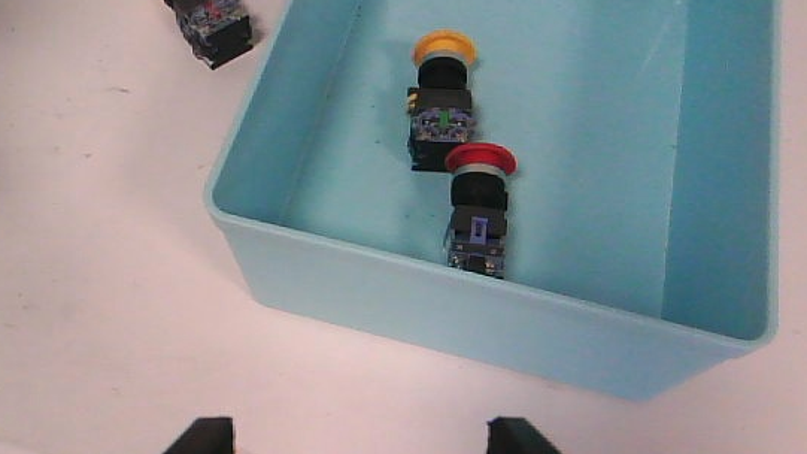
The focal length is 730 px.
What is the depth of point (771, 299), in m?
0.298
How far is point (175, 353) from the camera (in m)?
0.389
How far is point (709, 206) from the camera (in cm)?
38.0
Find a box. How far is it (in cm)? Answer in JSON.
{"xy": [622, 72], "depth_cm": 47.7}
